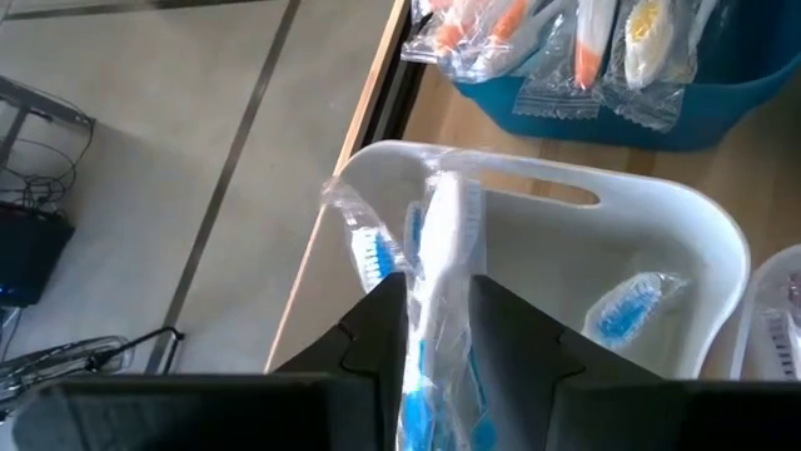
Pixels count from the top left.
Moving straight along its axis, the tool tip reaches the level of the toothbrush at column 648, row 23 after 2 inches.
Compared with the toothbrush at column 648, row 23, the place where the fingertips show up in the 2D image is lower.
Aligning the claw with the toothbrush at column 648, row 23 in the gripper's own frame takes 3 inches right and 3 inches up.
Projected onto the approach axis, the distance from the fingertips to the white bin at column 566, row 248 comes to 3 inches.
